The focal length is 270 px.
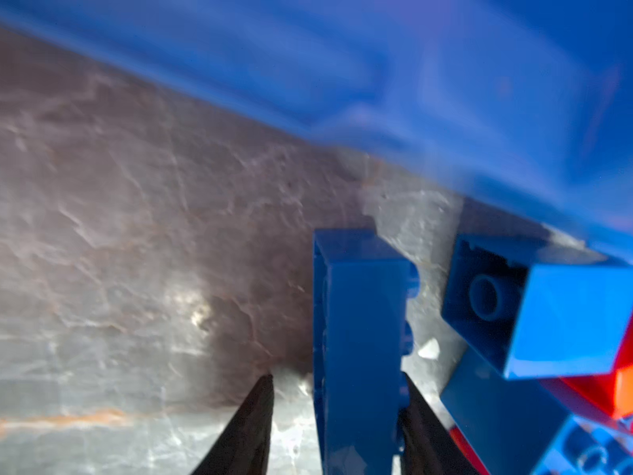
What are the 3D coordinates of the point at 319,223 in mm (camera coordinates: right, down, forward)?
(1, -4, 87)

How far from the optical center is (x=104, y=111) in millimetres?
73

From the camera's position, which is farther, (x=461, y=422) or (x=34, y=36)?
(x=461, y=422)

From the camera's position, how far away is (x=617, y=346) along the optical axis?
7.3cm

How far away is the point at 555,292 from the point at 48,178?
0.14 meters

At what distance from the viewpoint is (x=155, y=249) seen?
0.08 meters

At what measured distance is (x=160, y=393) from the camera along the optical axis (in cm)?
9.4

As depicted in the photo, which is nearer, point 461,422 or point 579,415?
point 579,415

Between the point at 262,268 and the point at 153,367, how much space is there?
4.7 centimetres

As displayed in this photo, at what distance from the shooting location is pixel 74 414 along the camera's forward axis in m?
0.09

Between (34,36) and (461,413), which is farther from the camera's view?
(461,413)

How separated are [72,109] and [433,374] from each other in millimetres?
143

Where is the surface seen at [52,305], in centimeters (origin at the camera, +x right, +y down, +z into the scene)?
(-7.7, 1.9, 8.3)

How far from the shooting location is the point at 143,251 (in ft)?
0.27

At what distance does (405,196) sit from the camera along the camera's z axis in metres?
0.09

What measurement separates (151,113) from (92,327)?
0.207 feet

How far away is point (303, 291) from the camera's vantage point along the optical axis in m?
0.09
